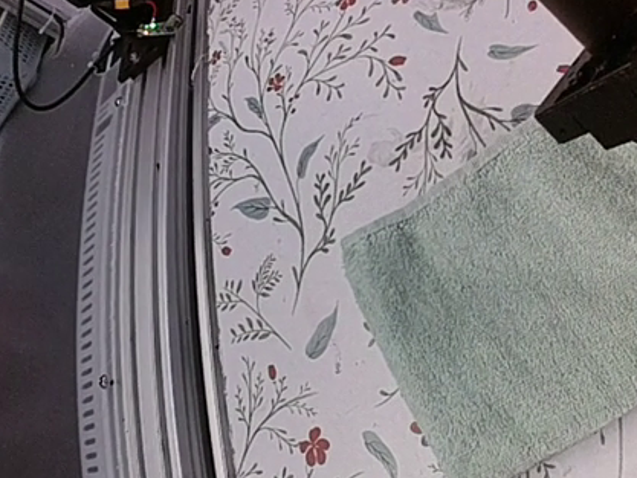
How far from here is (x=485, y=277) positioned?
0.209m

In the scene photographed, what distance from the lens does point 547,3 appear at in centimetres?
14.1

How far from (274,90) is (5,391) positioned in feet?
1.425

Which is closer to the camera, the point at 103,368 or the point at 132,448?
the point at 132,448

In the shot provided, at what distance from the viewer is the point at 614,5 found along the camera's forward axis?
12.1 centimetres

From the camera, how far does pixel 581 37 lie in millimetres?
141

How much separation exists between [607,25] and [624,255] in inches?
3.65

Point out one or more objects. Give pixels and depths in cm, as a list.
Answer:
- metal rail (150, 356): 34.4 cm

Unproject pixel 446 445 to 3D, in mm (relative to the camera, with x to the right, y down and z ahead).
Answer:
(49, 81, 189)

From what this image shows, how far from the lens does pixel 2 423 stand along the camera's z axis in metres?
0.478

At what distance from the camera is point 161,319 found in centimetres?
34.7

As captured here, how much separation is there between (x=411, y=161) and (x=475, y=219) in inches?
2.29

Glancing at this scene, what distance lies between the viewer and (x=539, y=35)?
0.240 metres

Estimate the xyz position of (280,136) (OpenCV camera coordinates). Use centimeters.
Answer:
(-2.5, -6.5, 32.9)

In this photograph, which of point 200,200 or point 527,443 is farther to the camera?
point 200,200

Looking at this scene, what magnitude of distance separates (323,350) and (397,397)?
0.049 metres

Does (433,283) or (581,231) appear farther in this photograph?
(433,283)

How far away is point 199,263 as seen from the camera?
1.116 feet
